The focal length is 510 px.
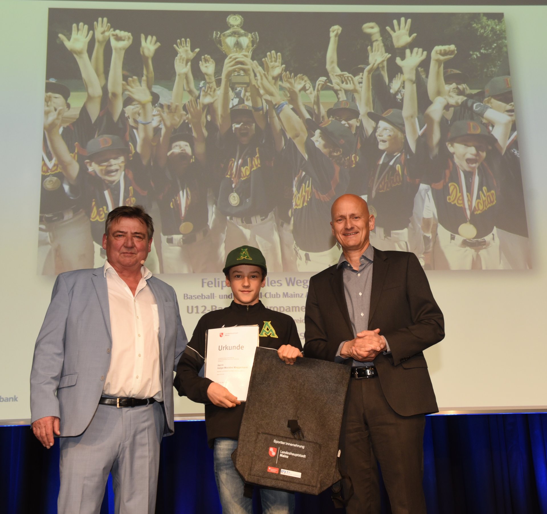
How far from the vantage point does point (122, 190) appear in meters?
3.38

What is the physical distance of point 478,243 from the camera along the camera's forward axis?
11.2ft

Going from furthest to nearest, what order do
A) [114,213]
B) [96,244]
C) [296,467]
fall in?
[96,244]
[114,213]
[296,467]

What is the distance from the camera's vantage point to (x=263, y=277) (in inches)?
98.1

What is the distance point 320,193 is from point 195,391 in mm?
1730

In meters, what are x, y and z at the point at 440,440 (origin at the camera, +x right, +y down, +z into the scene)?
(1.22, 1.33, 3.71)

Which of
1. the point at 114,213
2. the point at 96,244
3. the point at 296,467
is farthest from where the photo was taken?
the point at 96,244

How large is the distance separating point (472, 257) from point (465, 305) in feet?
1.07

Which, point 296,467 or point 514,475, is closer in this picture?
point 296,467

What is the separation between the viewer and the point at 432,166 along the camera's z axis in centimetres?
351

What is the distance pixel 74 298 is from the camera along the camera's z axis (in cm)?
235

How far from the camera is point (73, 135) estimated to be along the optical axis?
11.2 feet

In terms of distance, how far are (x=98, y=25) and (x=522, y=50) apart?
10.0 ft

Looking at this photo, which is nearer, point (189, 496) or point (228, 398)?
point (228, 398)

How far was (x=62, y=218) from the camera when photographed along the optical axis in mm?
3303

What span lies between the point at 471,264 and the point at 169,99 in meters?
2.33

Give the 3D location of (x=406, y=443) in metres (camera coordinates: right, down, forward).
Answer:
(0.55, 0.77, 2.09)

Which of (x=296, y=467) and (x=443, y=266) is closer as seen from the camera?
(x=296, y=467)

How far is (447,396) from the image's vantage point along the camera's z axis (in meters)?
3.26

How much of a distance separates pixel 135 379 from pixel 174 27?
2540 millimetres

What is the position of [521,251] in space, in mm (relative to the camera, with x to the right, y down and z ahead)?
(1663, -37, 3418)

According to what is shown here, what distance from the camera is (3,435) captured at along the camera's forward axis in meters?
3.51

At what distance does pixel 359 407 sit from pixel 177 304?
1.07 meters
